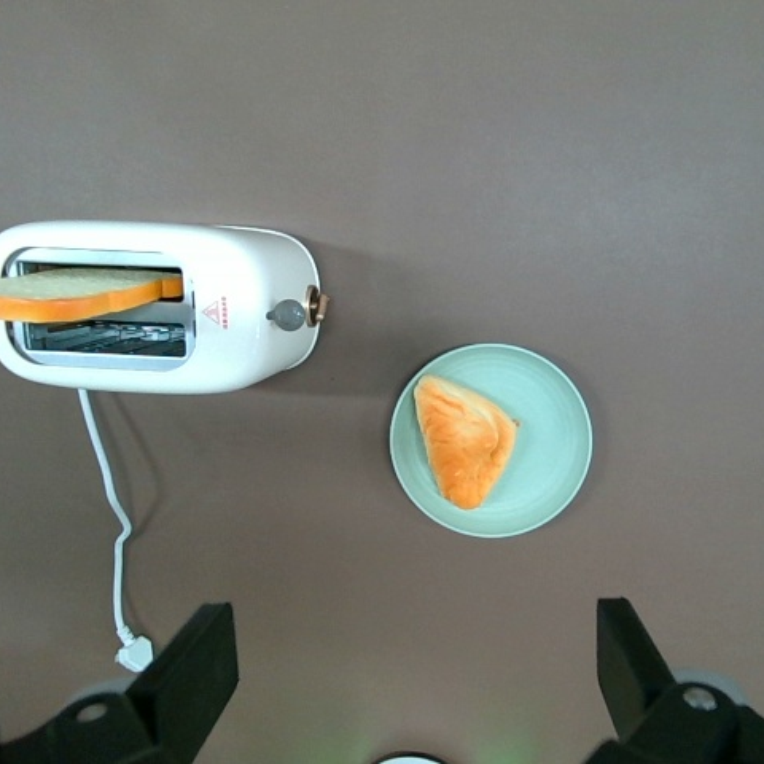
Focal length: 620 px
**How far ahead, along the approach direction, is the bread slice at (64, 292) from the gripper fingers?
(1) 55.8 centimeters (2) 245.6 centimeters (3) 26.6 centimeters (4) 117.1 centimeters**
3

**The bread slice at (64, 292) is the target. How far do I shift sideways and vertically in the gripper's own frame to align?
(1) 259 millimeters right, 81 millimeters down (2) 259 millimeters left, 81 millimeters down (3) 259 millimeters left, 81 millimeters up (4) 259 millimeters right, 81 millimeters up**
3

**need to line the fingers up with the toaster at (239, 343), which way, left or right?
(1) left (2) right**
1

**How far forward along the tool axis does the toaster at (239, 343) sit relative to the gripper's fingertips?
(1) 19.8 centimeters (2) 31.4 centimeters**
2

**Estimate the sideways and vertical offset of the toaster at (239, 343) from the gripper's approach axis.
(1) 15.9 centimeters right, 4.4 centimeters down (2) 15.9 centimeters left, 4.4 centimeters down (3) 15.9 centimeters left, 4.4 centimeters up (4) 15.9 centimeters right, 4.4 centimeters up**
3

